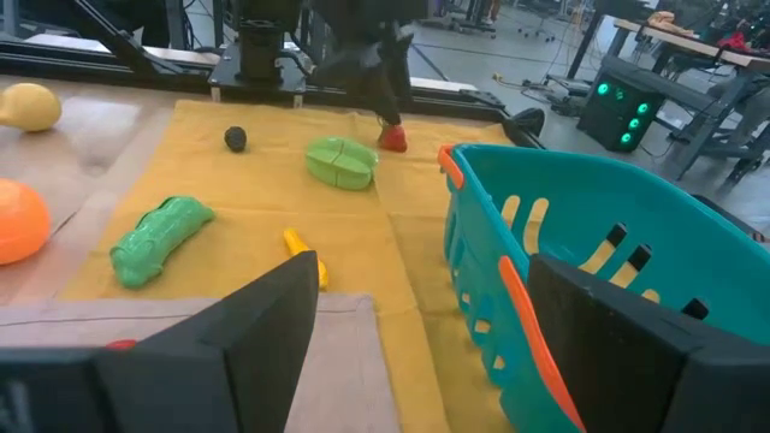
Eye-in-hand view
Pushing the small black ball to the bumpy green vegetable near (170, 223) moves it, in depth from the camera, closer
For it to be horizontally centred in the picture, the bumpy green vegetable would have to travel to the right.
The photo shows the small black ball, relative to the basket near (570, 206), on the left.
Vertical direction of the basket near (570, 206) from the small black ball in the frame: down
Toward the small black ball, the bumpy green vegetable must move in the image in this vertical direction: up.
